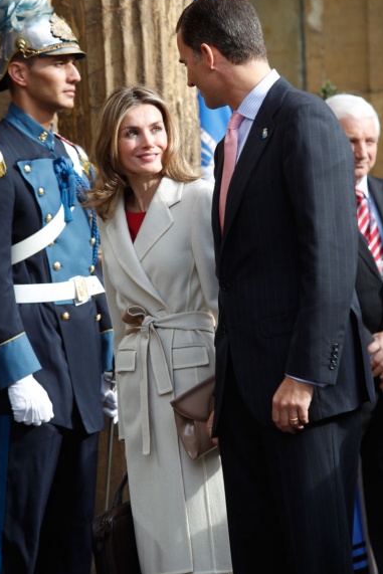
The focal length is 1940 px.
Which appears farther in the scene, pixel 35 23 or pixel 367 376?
pixel 35 23

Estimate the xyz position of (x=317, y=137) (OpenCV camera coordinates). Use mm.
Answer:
(315, -375, 4869)

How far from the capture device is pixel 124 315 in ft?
20.3

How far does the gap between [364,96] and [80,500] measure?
26.5 feet

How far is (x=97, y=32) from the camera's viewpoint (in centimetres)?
776

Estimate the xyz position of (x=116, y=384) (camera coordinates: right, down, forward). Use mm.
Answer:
(-264, 342, 6811)

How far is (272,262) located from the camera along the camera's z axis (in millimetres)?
4980

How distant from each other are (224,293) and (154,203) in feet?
3.41

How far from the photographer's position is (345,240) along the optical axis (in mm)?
4863

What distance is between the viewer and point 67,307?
657 centimetres

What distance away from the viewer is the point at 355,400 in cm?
502

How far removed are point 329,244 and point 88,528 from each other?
232 cm

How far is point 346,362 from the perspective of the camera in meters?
5.00

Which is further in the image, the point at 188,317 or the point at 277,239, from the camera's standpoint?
the point at 188,317

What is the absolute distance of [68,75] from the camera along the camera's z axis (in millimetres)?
6773

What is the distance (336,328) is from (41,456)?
1834 millimetres

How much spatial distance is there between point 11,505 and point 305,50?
28.4 ft

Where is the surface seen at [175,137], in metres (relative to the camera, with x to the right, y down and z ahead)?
(-0.05, -0.49, 6.29)

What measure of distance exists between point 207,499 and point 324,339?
1.37 meters

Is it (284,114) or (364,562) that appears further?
(364,562)

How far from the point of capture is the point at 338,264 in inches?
190
